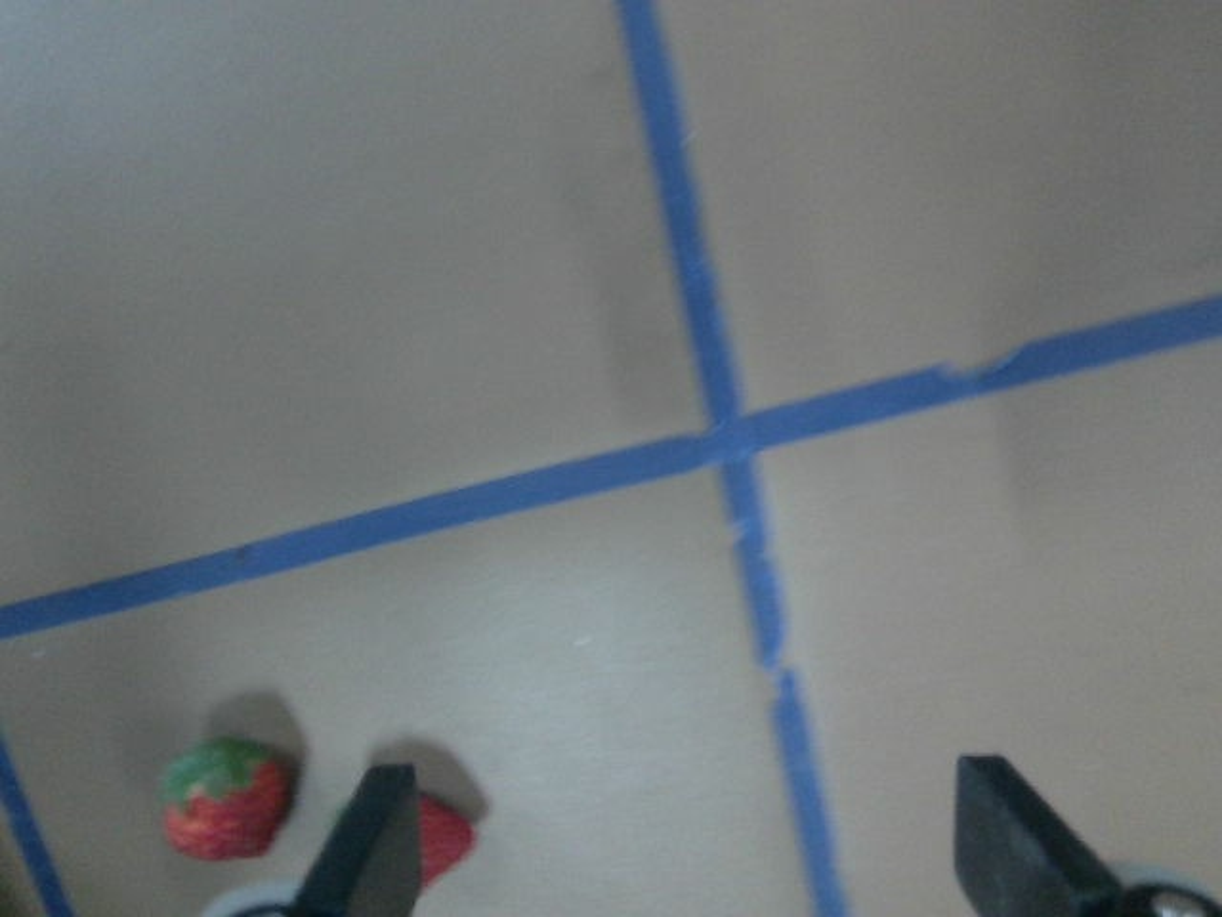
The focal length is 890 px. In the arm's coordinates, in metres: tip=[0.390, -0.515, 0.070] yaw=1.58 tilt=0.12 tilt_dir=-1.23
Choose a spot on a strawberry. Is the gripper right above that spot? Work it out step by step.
Strawberry: at (226, 793)
Spot straight below the gripper: (694, 635)
Gap right in the picture ≈ -0.125 m
Gap up in the picture ≈ -0.040 m
Picture right, in the arm's axes = (cos(yaw), sin(yaw)) = (cos(1.58), sin(1.58)) = (-0.009, 1.000)
Picture up, in the arm's axes = (-sin(yaw), cos(yaw)) = (-1.000, -0.009)
Move = gap right × picture right + gap up × picture up = -0.125 × (-0.009, 1.000) + (-0.040) × (-1.000, -0.009) = (0.041, -0.125) m
New position = tip + move = (0.390, -0.515) + (0.041, -0.125) = (0.431, -0.640) m
Length of the move = √(0.041² + (-0.125)²) = 0.132 m
Lined up (within 0.02 m)? 0.132 ≥ 0.02, so no
